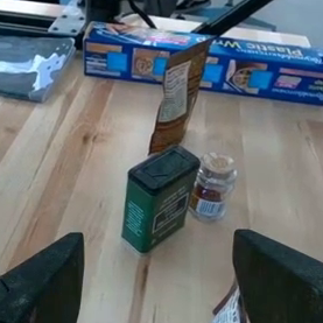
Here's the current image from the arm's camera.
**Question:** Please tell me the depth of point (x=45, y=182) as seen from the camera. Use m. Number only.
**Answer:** 0.381

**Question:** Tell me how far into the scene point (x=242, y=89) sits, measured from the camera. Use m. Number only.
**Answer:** 0.552

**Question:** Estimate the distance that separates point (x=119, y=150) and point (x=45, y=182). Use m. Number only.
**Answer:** 0.096

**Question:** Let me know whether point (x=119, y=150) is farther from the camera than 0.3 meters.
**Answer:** Yes.

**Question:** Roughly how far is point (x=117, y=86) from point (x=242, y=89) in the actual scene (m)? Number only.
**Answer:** 0.177

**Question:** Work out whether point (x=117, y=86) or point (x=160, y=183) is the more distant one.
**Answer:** point (x=117, y=86)

